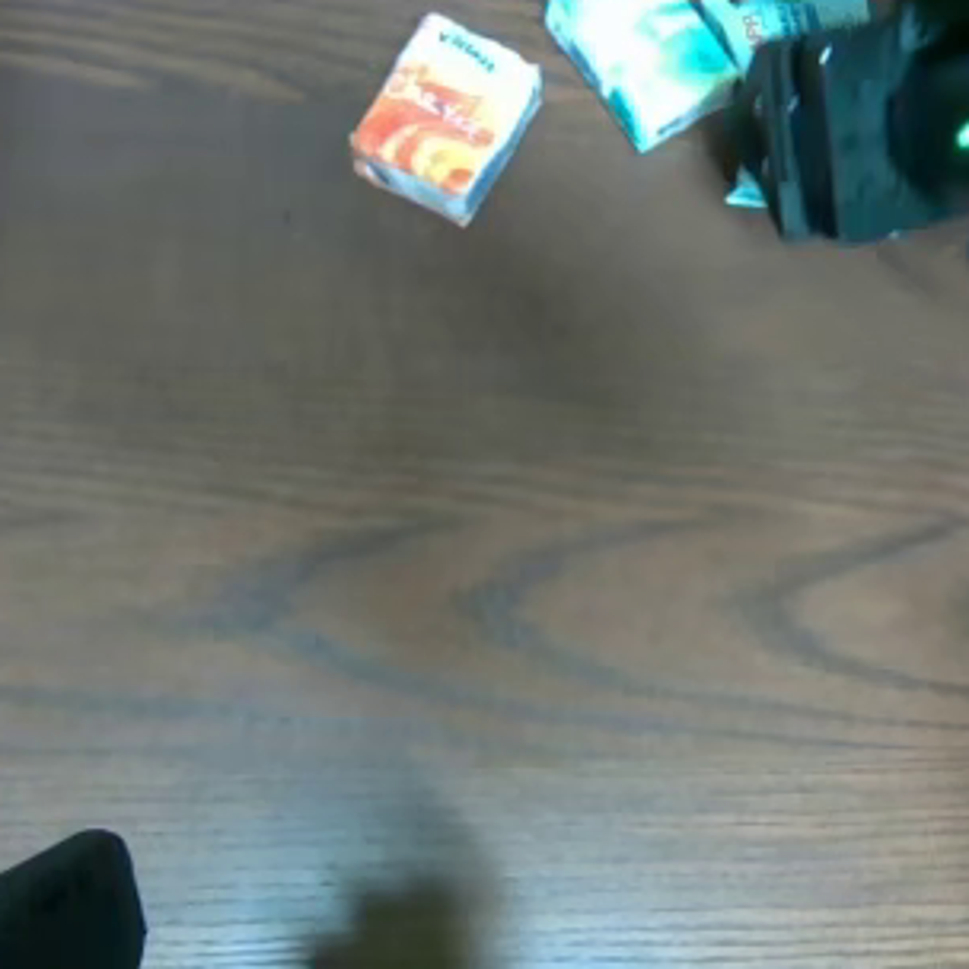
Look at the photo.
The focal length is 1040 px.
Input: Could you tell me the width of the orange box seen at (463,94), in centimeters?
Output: 5.6 cm
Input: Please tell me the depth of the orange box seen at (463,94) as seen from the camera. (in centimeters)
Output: 42.1 cm
